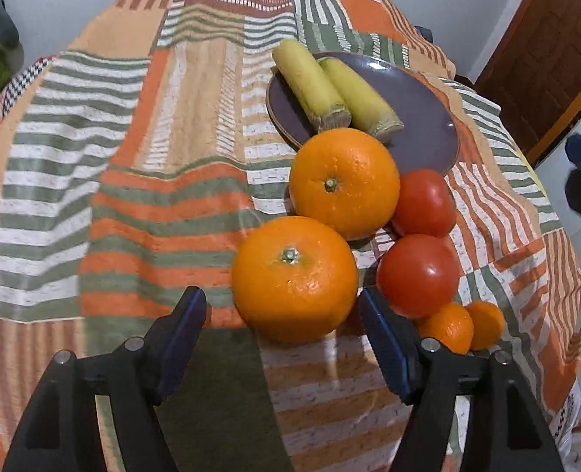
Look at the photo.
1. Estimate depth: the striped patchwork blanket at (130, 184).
around 16.5 cm
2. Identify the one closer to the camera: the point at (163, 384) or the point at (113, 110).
the point at (163, 384)
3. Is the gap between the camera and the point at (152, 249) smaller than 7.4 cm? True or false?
false
